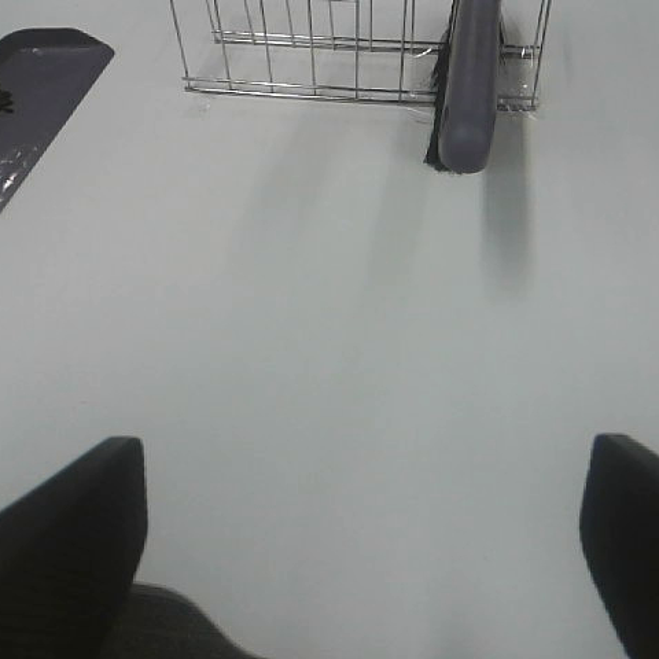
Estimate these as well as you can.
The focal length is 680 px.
The brush at pixel [472, 83], left or right of the fingertips, and how much? Tell me briefly. Something like 6.3 cm to the right.
Report the distance the brush at pixel [472, 83] lies ahead of the fingertips along the gripper's heading. Tell me briefly. Close to 27.9 cm.
